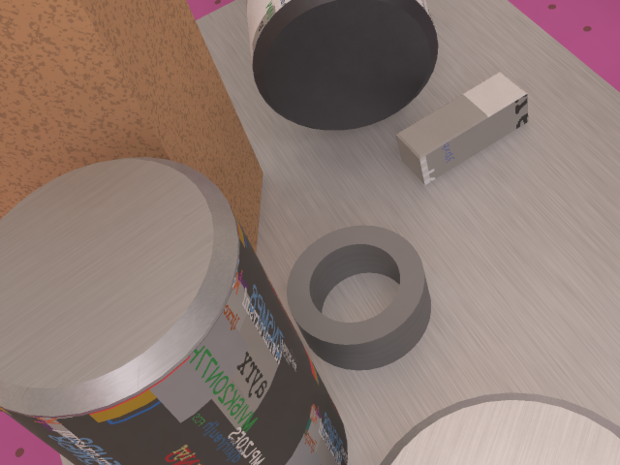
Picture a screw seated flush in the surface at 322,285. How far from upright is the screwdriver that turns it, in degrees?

90

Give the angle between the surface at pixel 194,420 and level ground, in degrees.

90

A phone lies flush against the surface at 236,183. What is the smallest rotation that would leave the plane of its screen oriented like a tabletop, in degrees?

90

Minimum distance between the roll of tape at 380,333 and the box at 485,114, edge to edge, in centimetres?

4

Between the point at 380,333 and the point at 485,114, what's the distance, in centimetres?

10

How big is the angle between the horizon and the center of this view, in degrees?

51

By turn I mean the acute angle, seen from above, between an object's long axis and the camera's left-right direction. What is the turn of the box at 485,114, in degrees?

29

